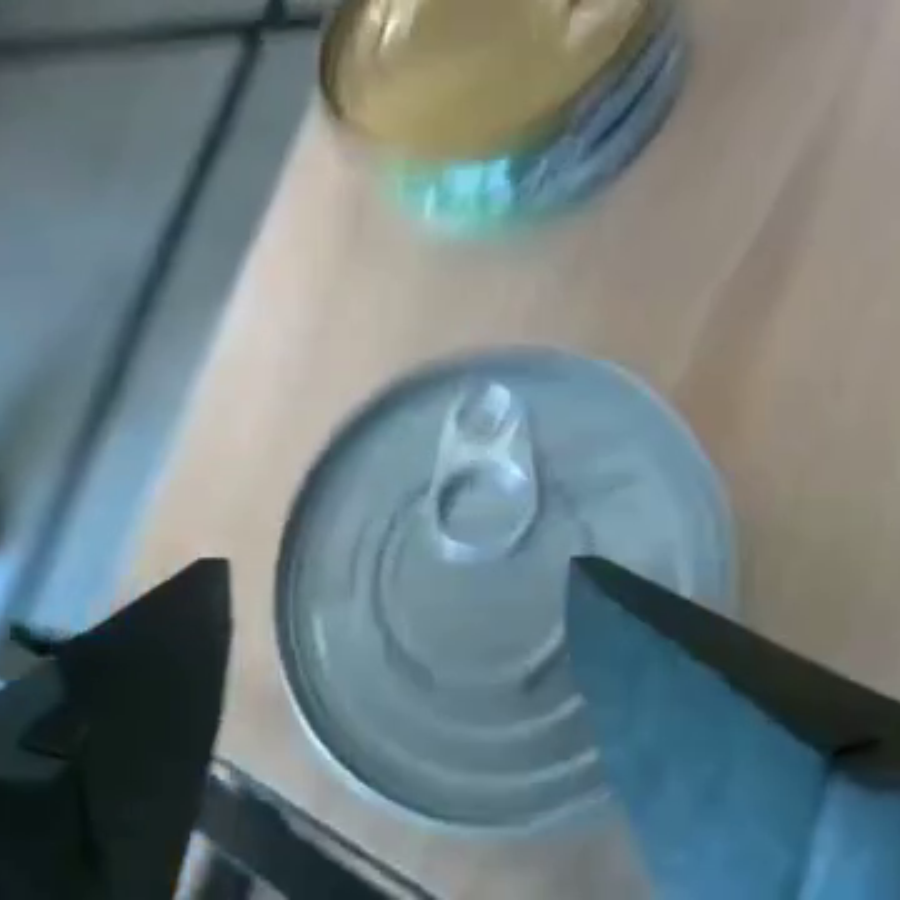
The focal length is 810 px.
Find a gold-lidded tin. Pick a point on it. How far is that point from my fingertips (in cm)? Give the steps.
Where the fingertips would meet: pixel (410, 599), depth ≈ 11.0 cm
Gold-lidded tin: pixel (506, 98), depth ≈ 18.0 cm
Ahead = object depth - fingertip depth = 18.0 - 11.0 = 7.0 cm
Right of the fingertips ≈ 2.8 cm
Down from the fingertips ≈ -9.9 cm
Straight-line distance = √(ahead² + right² + down²) = √(7.0² + 2.8² + (-9.9)²) = 12.4 cm
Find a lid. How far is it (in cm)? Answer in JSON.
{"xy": [456, 73], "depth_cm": 18.9}
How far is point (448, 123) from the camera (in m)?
0.187
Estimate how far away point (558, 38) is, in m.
0.177
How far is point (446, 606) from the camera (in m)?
0.157
